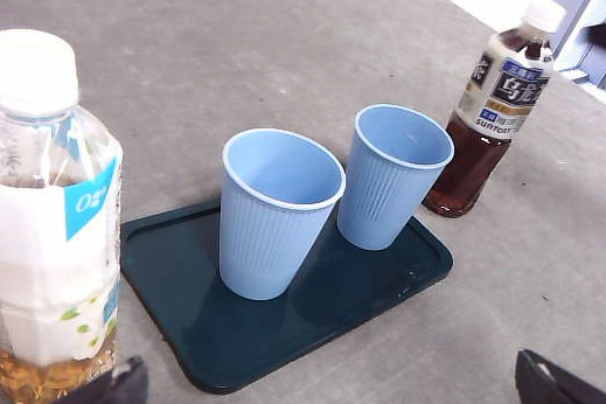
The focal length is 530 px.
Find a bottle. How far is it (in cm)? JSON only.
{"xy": [37, 164], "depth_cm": 19.9}
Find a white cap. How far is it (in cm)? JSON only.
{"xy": [29, 77], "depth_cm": 18.2}
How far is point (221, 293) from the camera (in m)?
0.40
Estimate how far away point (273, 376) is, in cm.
36.5
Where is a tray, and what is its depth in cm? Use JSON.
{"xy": [229, 340], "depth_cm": 37.0}
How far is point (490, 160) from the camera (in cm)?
49.8
